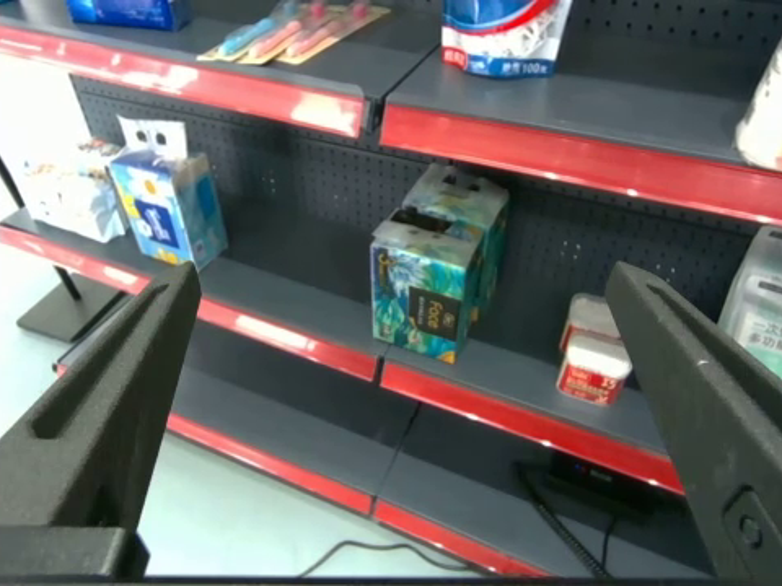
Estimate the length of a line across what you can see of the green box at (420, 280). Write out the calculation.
Real size ~ 20.0 cm
Edge pixels: (407, 347), (434, 216)
Size in pixels = sqrt((434 - 407)**2 + (347 - 216)**2) = 134 px
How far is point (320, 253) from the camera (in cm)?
97.4
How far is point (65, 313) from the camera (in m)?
1.581
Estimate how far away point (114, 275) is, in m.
0.957
